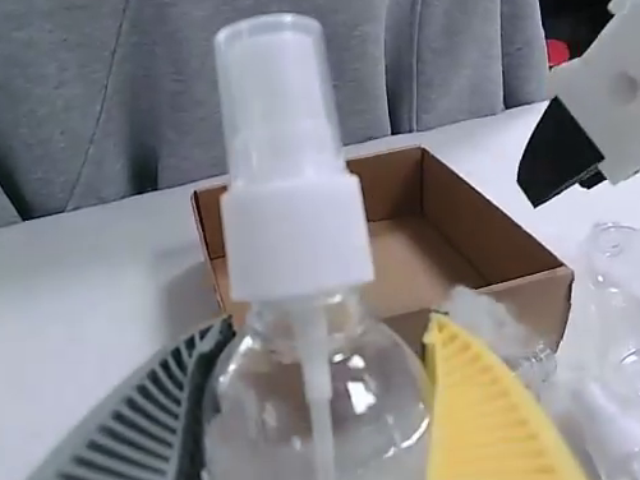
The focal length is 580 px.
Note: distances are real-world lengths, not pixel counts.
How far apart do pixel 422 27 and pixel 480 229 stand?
21.2 centimetres

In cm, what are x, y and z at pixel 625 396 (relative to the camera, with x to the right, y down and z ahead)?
(13.9, 7.1, 27.3)

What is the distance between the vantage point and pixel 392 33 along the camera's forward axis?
0.474 m

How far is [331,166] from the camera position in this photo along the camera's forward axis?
137 millimetres

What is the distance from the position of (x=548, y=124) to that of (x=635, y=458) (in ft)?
0.484

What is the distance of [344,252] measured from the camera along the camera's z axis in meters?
0.134

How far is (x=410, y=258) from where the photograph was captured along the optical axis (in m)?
0.380

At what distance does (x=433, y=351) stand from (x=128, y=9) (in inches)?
13.06

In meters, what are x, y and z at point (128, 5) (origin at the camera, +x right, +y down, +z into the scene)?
(-0.128, -0.157, 0.377)

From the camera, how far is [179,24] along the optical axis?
1.292 ft

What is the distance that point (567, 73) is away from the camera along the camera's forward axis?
0.170 m

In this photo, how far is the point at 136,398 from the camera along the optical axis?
125 mm

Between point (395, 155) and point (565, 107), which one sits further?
point (395, 155)

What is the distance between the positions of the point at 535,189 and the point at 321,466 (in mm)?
128

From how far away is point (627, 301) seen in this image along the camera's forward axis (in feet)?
1.056

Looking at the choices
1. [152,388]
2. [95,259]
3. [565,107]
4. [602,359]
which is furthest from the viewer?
[95,259]

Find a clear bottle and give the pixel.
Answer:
(304,412)

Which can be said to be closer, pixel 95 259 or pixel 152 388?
pixel 152 388
